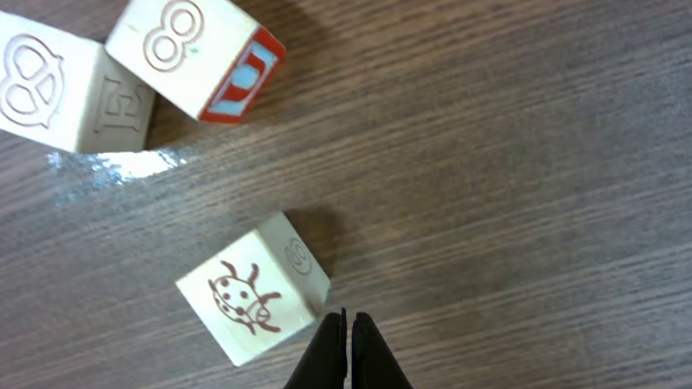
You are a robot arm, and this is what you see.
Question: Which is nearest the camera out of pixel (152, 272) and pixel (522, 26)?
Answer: Pixel (522, 26).

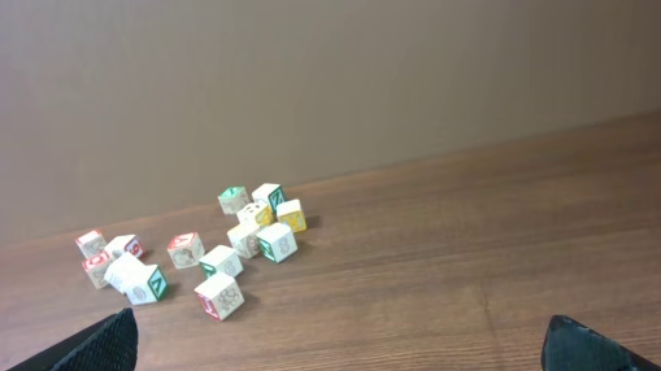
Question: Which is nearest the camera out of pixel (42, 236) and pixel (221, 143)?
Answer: Pixel (221, 143).

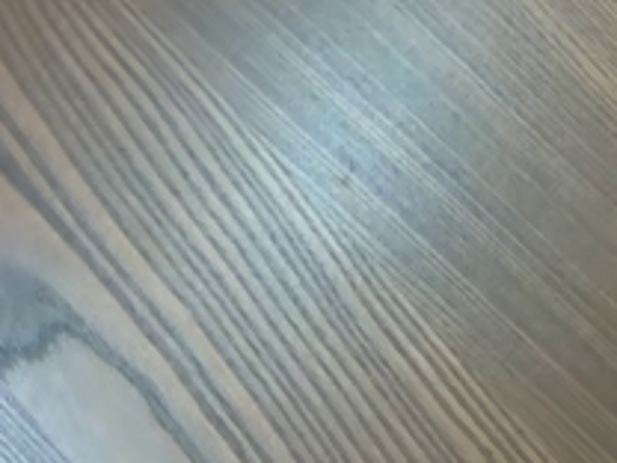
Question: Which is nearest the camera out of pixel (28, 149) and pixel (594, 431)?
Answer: Pixel (594, 431).

